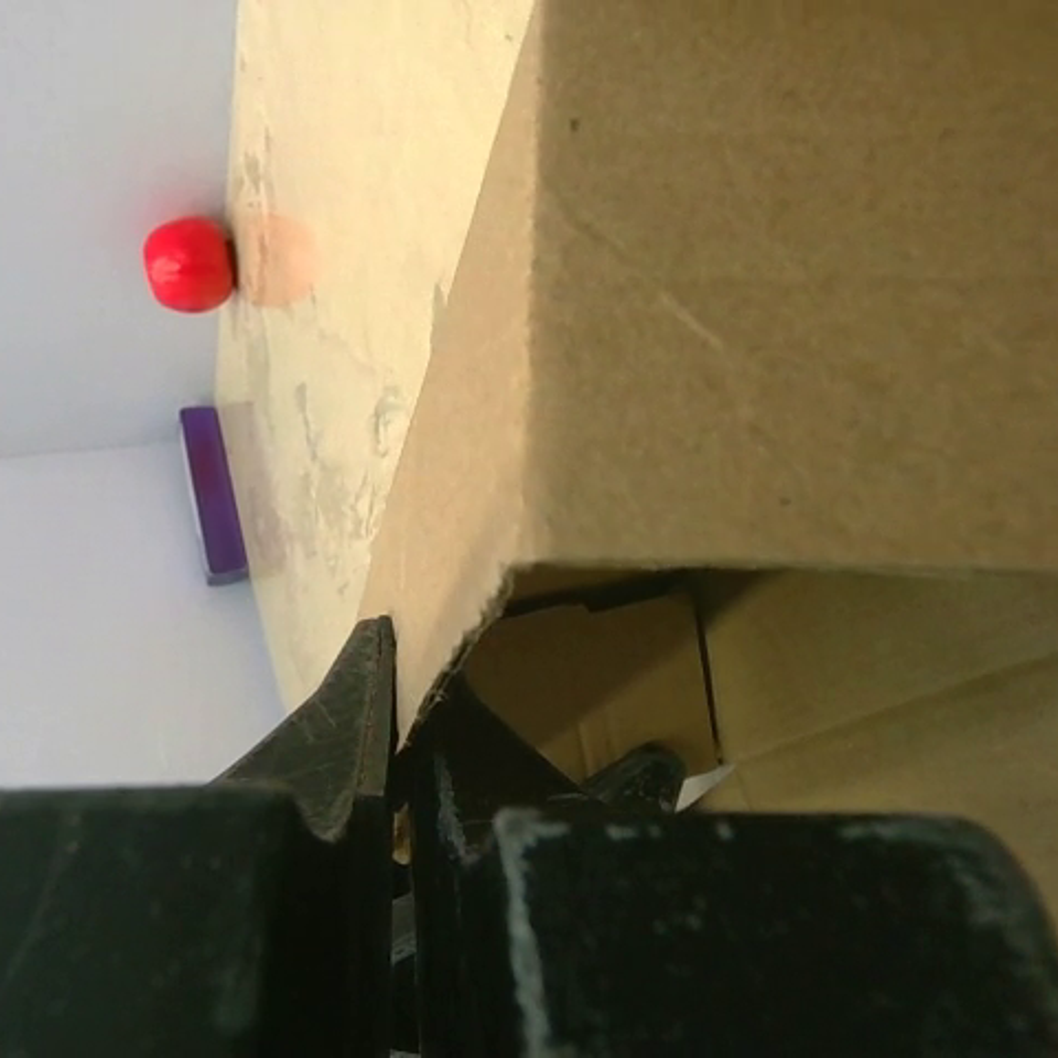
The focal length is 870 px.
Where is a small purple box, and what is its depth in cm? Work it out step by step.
Location: (201, 435)
Edge pixels: (197, 408), (228, 582)
Size in the image = √((228 − 197)² + (582 − 408)²) = 177 px
Physical size ≈ 19.3 cm
Depth = focal length × physical size / size in the image = 870 × 19.3 / 177 = 94.9 cm
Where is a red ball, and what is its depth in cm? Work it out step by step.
Location: (186, 252)
Edge pixels: (178, 219), (201, 311)
Size in the image = √((201 − 178)² + (311 − 219)²) = 95 px
Physical size ≈ 7.4 cm
Depth = focal length × physical size / size in the image = 870 × 7.4 / 95 = 67.8 cm
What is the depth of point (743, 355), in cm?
6.7
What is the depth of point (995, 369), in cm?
6.8
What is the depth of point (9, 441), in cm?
91.7
